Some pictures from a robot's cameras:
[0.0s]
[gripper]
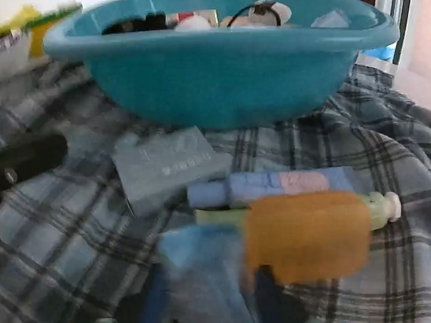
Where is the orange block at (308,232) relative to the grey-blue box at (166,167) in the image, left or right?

right

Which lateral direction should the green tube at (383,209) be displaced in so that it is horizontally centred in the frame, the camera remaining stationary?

left

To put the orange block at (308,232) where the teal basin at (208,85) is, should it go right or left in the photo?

left

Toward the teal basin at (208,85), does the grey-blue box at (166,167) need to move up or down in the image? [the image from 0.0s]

up

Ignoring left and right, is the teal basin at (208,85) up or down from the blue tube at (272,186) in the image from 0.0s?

up

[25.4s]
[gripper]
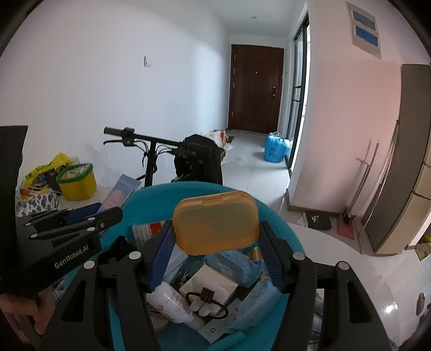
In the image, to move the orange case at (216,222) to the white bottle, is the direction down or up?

down

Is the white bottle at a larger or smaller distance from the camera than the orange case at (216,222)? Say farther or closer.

farther

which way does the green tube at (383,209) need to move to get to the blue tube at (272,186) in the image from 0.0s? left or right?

left

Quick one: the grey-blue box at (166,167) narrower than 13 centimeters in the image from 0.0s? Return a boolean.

true

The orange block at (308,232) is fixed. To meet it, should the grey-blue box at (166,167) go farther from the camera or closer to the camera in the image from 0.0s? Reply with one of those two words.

closer

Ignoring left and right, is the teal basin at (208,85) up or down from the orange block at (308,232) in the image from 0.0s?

up

